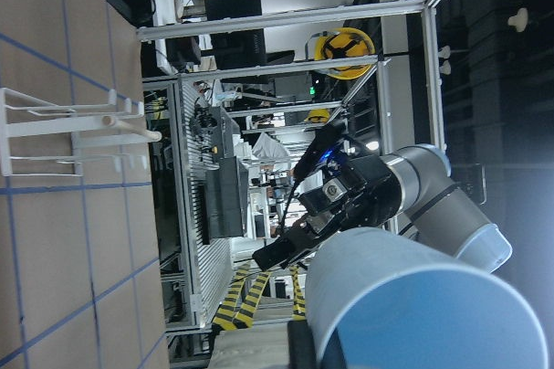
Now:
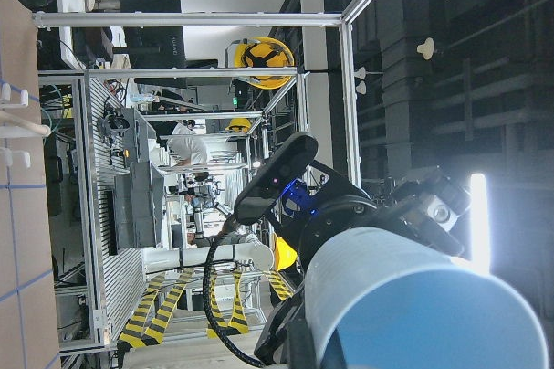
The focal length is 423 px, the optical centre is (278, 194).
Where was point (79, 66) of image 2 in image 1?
[173, 71]
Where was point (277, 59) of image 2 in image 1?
[357, 49]
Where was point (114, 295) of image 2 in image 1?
[207, 281]
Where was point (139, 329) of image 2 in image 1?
[230, 313]
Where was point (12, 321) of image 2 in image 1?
[130, 302]
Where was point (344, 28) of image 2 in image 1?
[427, 13]
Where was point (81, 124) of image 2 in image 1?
[176, 125]
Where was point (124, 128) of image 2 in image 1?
[212, 126]
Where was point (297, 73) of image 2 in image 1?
[378, 61]
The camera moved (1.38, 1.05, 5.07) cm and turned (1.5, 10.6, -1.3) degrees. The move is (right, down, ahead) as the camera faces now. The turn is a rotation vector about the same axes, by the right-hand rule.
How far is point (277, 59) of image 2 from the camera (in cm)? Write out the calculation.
In image 1: (357, 49)
Lens distortion: small
Corrected for the turn = (357, 49) rotated by (-1.5, -10.6, 1.3) degrees = (281, 65)
Parallax in y = 65 - 59 = 6 px, too small to triangulate
Depth by eye ≈ 203.7 cm
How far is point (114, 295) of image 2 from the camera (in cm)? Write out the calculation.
In image 1: (207, 281)
Lens distortion: small
Corrected for the turn = (207, 281) rotated by (-1.5, -10.6, 1.3) degrees = (120, 295)
Parallax in x = 120 - 114 = 6 px, too small to triangulate
Depth by eye ≈ 191.7 cm
